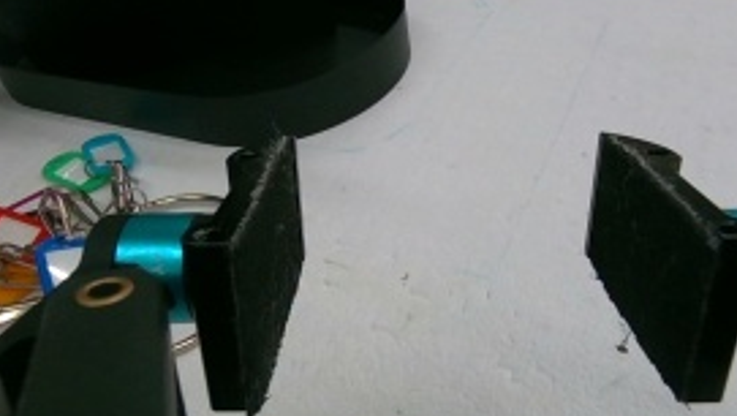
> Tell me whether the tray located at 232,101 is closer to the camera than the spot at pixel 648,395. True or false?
false
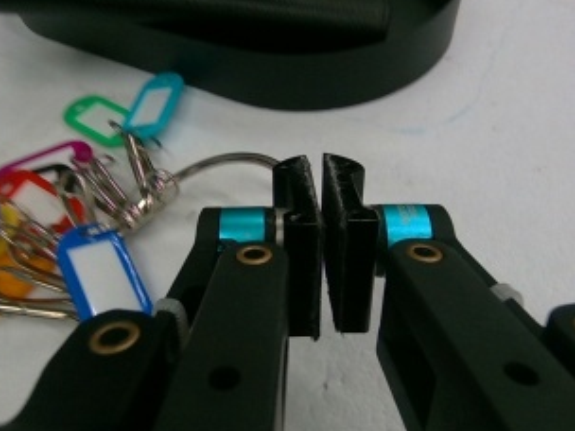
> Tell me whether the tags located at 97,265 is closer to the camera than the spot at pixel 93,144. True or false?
true
